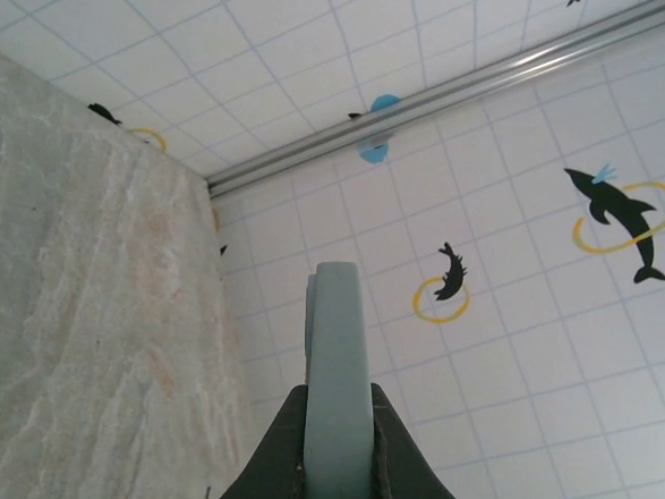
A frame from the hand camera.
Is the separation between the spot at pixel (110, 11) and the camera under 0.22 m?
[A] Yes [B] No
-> B
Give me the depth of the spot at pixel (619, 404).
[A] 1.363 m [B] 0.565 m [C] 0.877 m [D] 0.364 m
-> B
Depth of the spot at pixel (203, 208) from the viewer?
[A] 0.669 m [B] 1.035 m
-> A
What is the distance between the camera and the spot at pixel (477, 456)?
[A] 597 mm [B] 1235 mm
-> A
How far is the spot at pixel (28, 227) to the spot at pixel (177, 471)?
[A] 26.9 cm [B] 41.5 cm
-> A
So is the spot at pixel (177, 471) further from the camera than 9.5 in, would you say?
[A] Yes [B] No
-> A
